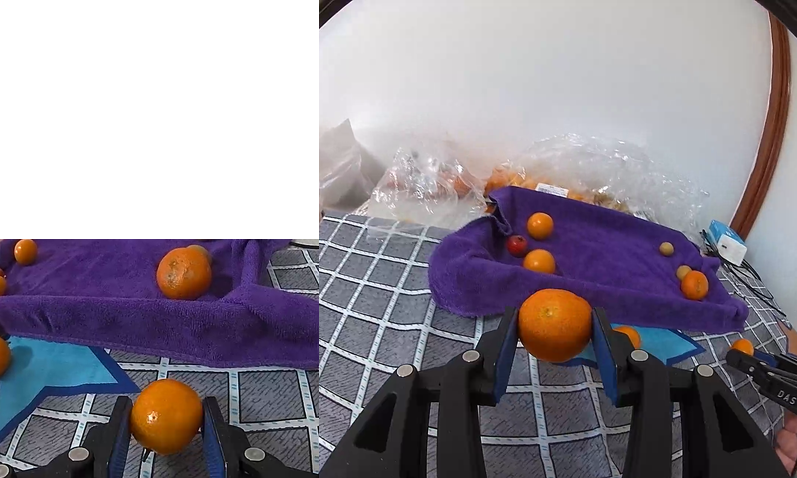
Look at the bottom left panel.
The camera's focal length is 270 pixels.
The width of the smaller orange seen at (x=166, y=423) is 2.9 cm.
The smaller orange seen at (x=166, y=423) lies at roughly 10.1 cm from the camera.
